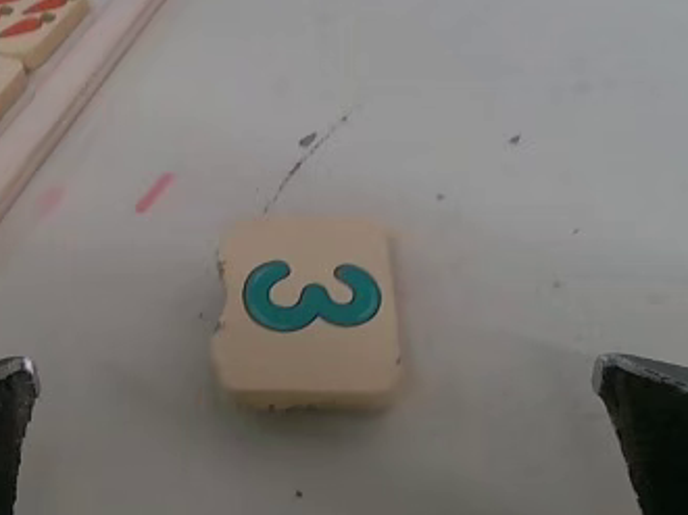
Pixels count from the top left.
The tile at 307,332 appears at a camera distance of 12.1 cm.
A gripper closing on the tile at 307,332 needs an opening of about 2.6 cm.
